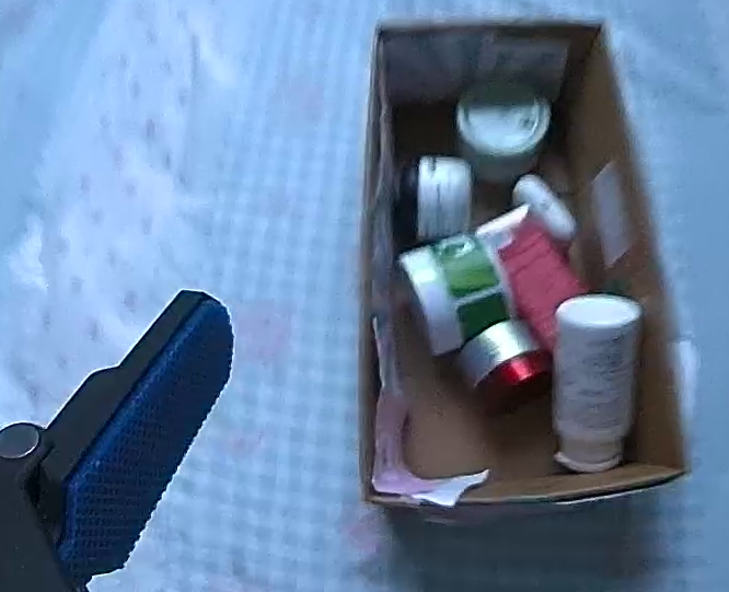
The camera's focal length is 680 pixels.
The surface at (95, 256) lies at roughly 50.3 centimetres from the camera.
The distance from the camera to the surface at (183, 36) comes out to 57.6 centimetres.
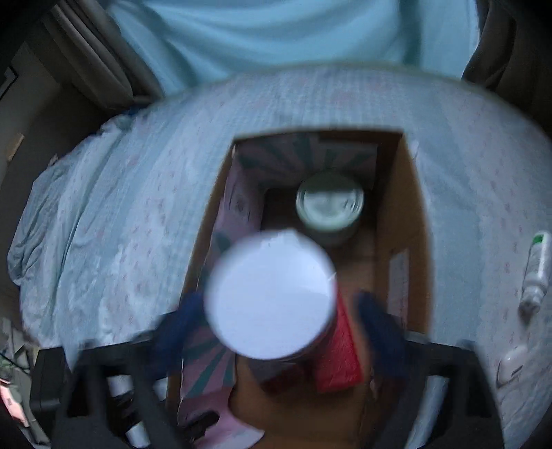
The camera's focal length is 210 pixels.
The surface at (382, 258) lies at roughly 18.3 centimetres from the camera.
The distance from the camera to the surface at (250, 208) comes out to 21.9 centimetres.
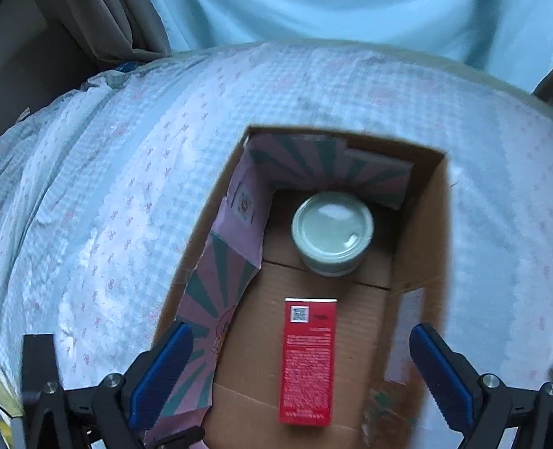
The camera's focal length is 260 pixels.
The surface at (455, 129) lies at roughly 26.9 centimetres from the camera.
The distance from the camera to the surface at (493, 362) comes out to 15.1 centimetres.
